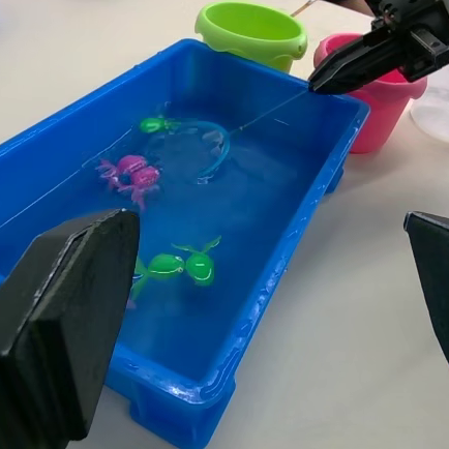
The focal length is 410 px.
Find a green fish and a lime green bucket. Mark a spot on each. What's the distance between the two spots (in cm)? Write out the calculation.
Green fish: pixel (200, 265), depth ≈ 26.0 cm
Lime green bucket: pixel (269, 45), depth ≈ 37.4 cm
Offset across the image ≈ 19.1 cm
Depth offset = 37.4 − 26.0 = 11.4 cm
Distance = √(offset across the image² + depth offset²) = √(19.1² + 11.4²) = 22.2 cm
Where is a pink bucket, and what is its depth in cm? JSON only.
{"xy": [389, 94], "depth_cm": 35.3}
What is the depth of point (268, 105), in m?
0.378
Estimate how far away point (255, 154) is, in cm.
37.5
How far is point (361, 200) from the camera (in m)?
0.361
